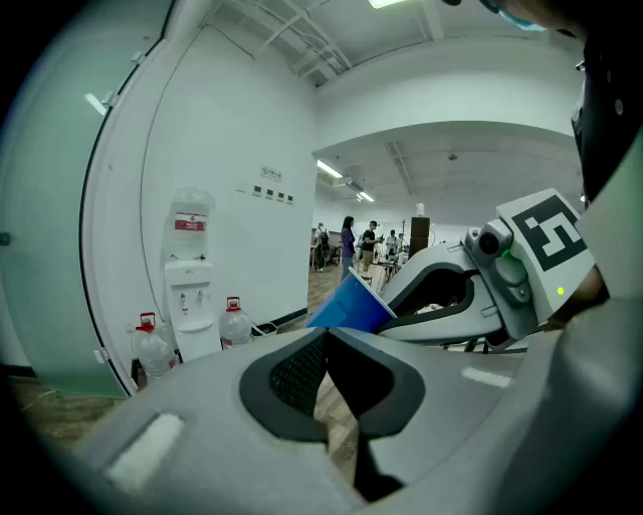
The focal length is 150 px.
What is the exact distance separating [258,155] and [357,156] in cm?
349.5

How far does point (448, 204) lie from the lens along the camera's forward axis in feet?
14.539

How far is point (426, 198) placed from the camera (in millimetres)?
4901

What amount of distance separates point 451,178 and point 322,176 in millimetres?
4199

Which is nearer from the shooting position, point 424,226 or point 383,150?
point 424,226

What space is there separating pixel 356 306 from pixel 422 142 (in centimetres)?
443.7

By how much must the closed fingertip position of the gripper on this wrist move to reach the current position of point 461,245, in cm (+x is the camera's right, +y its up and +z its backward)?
(12.6, 6.4, -0.8)

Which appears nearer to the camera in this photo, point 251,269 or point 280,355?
point 280,355

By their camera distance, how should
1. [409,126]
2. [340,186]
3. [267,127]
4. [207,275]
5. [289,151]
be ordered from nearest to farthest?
[207,275] < [409,126] < [267,127] < [289,151] < [340,186]

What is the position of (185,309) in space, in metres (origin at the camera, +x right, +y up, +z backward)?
(-0.872, -0.333, -0.734)

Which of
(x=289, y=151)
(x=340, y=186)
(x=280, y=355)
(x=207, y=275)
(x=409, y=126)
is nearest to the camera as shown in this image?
(x=280, y=355)

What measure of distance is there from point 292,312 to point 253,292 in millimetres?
676

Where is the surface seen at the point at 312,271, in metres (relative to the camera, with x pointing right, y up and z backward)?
(-0.329, -0.452, -4.674)

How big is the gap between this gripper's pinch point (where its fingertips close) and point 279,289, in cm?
165.7

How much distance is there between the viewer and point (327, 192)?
4889 mm

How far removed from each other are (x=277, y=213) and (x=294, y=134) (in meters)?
0.987

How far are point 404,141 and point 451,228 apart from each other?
3517mm

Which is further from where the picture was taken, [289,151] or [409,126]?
[289,151]

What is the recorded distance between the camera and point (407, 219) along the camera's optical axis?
520.7 centimetres

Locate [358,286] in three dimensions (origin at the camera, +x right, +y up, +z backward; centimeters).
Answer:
(2.9, -2.5, -12.5)

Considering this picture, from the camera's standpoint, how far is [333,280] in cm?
398.5

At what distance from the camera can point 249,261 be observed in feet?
4.359

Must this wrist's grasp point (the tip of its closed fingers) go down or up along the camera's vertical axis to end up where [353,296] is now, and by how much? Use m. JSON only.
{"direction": "up", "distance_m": 0.020}

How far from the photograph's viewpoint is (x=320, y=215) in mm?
4835

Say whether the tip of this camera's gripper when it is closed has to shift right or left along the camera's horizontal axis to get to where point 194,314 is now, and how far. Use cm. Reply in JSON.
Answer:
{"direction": "left", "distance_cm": 85.0}

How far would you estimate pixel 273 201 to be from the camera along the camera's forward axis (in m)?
1.442

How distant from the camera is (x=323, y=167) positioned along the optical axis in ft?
11.763
